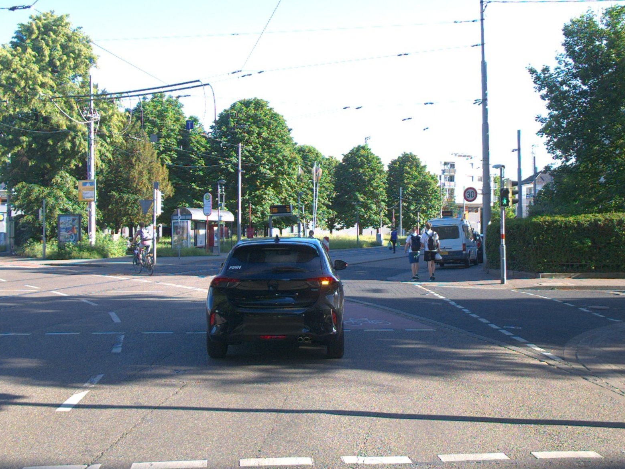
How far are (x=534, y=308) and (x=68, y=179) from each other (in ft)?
123

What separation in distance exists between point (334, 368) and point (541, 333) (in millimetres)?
4300

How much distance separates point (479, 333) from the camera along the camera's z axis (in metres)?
9.98

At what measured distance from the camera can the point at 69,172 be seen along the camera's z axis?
45316 mm

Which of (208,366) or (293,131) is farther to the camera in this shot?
(293,131)

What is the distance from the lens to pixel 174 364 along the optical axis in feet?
24.8

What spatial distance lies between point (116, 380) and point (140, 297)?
28.3 feet

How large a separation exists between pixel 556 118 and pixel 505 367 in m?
20.9

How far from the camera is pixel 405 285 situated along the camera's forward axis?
19.4 meters

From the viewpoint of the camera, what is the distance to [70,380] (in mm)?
6769

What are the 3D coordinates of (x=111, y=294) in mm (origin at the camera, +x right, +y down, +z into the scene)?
(-4959, 1413, 16131)

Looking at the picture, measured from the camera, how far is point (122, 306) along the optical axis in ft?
43.7

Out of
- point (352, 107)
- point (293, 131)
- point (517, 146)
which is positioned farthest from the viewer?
point (293, 131)

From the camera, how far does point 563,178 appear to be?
2855 cm

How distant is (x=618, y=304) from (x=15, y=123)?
126 ft

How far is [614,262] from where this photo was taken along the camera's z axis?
21.6m

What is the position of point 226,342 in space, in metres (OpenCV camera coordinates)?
(-0.98, 1.17, 7.40)

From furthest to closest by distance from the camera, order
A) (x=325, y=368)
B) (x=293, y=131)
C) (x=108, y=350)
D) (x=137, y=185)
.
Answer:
(x=293, y=131)
(x=137, y=185)
(x=108, y=350)
(x=325, y=368)

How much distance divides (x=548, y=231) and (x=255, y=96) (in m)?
43.7

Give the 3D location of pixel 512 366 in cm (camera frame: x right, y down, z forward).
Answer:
(231, 146, 746)

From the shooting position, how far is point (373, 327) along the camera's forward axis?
10.6 meters

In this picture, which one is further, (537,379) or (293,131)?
(293,131)

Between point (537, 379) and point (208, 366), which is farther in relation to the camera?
point (208, 366)
